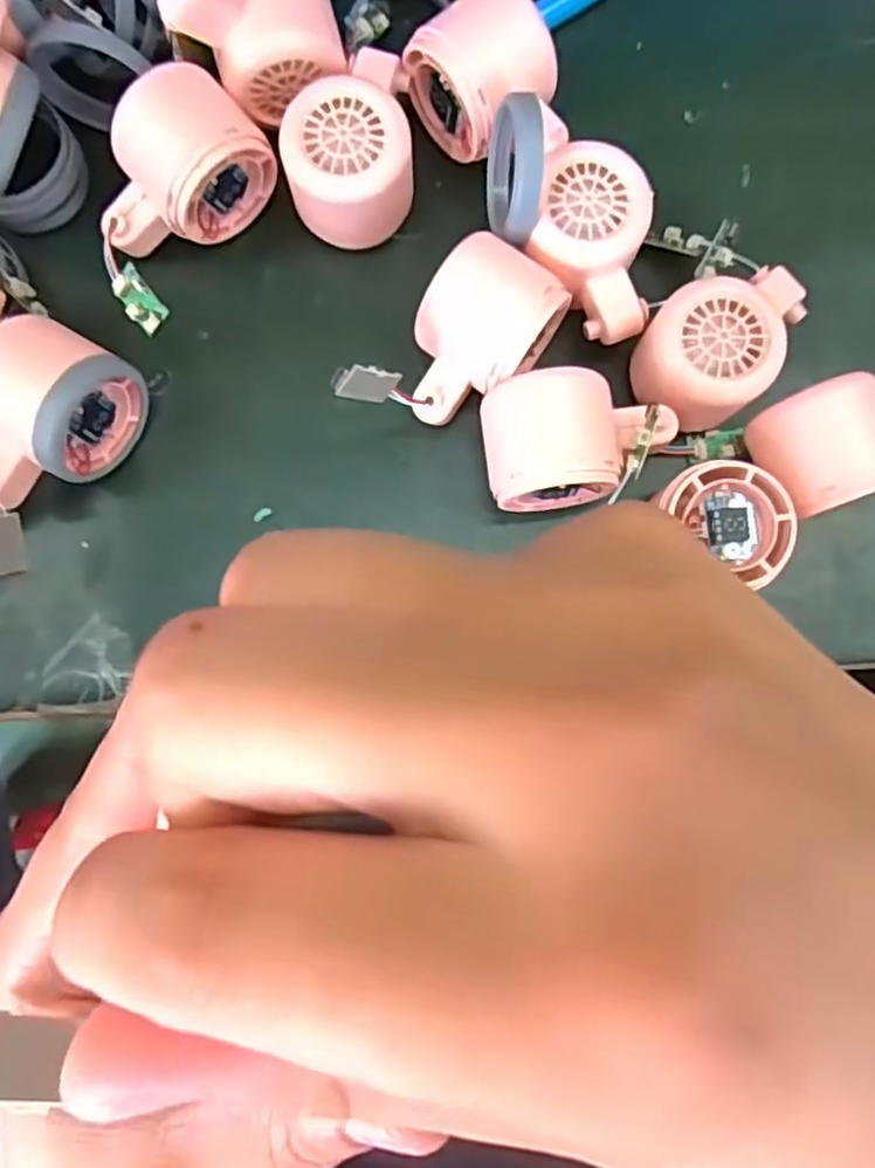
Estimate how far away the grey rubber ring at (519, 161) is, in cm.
33.1
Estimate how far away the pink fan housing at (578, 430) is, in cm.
34.6
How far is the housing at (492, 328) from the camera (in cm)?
34.5
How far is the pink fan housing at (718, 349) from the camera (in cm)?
35.8
